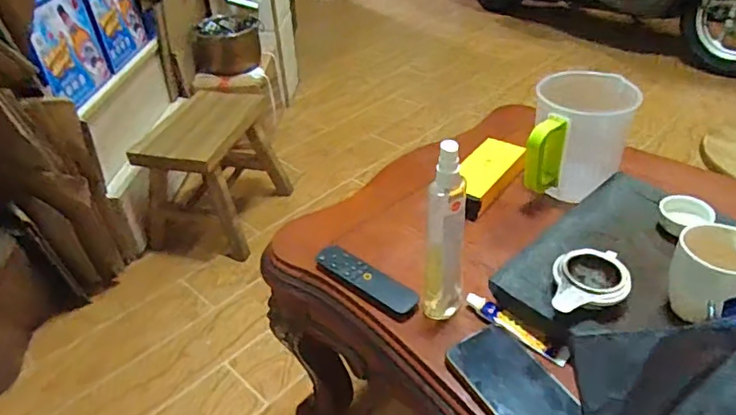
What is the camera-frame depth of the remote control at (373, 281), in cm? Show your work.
Edges: (318, 253), (415, 310)
Physical size across the line of sight ~ 13.7 cm
Size in the image = sqrt((415 - 318)**2 + (310 - 253)**2) = 113 px
Focal length ~ 540 px
Depth = focal length * physical size / size in the image = 540 * 13.7 / 113 = 65.5 cm
